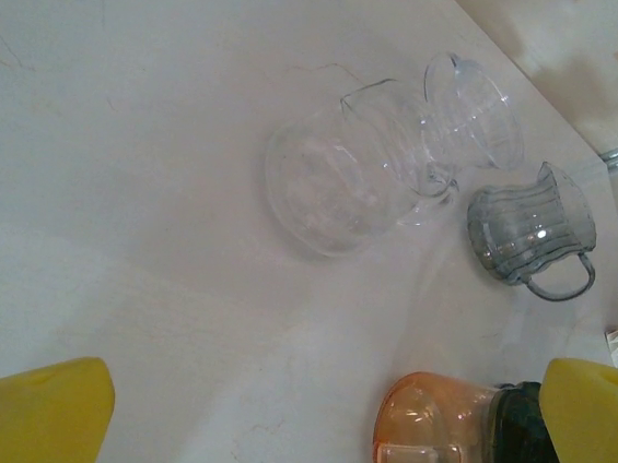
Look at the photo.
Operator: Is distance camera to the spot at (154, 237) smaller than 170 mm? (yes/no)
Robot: No
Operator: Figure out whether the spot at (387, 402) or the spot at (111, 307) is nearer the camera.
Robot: The spot at (111, 307)
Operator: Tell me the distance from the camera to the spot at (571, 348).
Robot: About 520 mm
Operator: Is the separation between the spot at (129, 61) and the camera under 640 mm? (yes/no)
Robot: Yes
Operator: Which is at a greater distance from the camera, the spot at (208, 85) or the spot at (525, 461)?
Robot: The spot at (208, 85)
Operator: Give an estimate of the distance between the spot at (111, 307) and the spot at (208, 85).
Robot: About 158 mm
